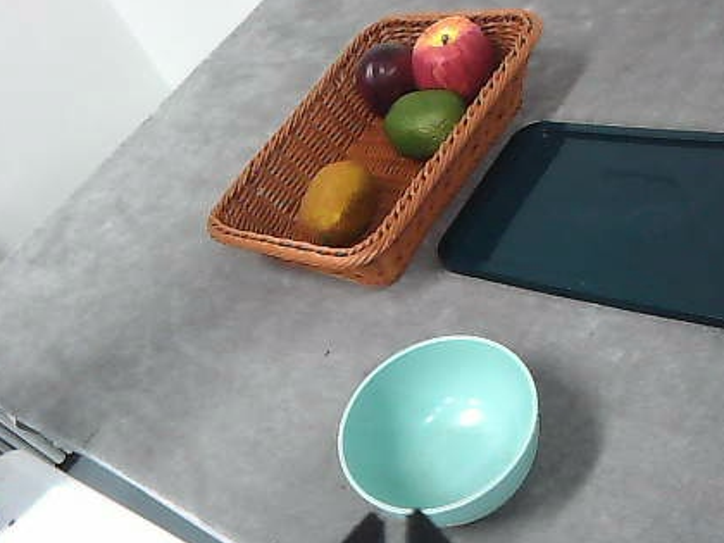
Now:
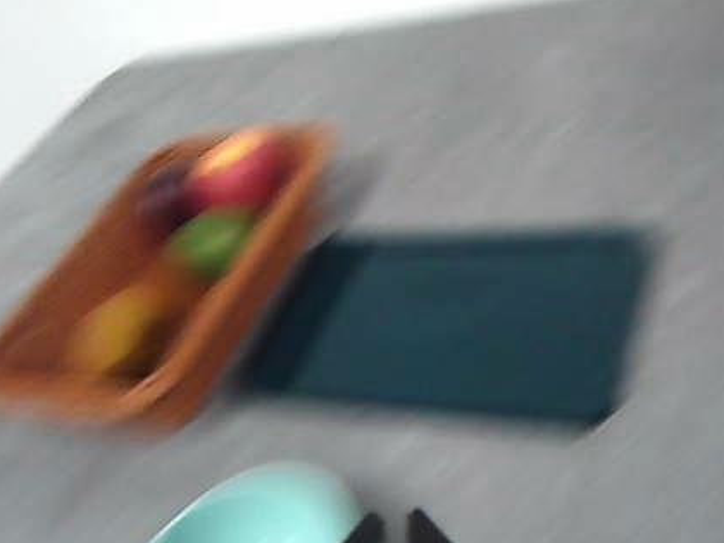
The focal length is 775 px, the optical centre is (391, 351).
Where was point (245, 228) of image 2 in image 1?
[453, 110]
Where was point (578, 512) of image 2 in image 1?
out of view
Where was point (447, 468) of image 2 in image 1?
[629, 354]
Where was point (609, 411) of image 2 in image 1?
out of view
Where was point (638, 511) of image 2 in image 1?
out of view
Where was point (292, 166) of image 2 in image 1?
[501, 50]
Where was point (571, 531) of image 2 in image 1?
out of view
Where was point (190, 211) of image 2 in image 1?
[400, 89]
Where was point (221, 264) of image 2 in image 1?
[429, 143]
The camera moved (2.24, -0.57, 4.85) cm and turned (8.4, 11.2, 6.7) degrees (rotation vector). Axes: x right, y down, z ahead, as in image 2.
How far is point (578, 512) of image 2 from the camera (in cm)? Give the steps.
In image 1: out of view, so can't triangulate
Depth by eye ≈ 40.8 cm
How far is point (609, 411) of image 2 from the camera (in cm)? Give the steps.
In image 1: out of view, so can't triangulate
Depth by eye ≈ 44.1 cm
